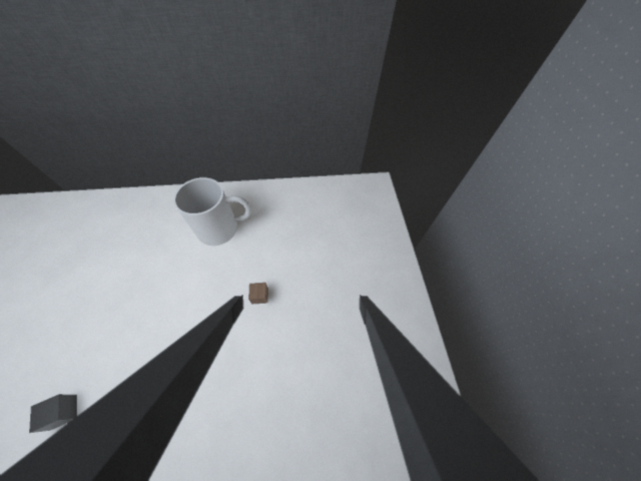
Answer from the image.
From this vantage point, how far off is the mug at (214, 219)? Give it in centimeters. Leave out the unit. 44.9
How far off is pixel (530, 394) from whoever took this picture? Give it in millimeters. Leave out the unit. 528
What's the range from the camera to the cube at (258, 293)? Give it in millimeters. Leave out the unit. 435
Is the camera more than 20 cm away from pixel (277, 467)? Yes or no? Yes
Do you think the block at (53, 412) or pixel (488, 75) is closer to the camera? block at (53, 412)
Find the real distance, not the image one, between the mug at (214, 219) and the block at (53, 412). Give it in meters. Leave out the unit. 0.324
